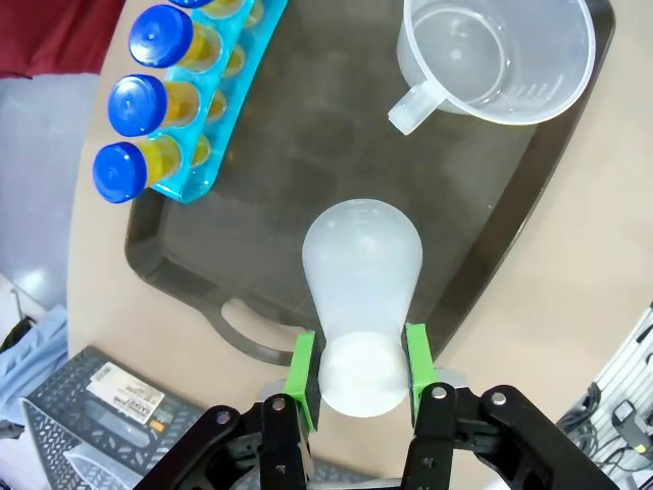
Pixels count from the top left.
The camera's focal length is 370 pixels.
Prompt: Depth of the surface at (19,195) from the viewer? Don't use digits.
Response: one hundred thirty-eight centimetres

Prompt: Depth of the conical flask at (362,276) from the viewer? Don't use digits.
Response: eighteen centimetres

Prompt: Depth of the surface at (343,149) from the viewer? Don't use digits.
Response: twenty-seven centimetres

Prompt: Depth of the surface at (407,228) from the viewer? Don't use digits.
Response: twenty-three centimetres

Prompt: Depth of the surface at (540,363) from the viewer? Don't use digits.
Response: thirty-two centimetres

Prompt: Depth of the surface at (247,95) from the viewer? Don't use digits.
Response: twenty-six centimetres

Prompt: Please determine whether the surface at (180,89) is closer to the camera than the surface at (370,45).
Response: yes

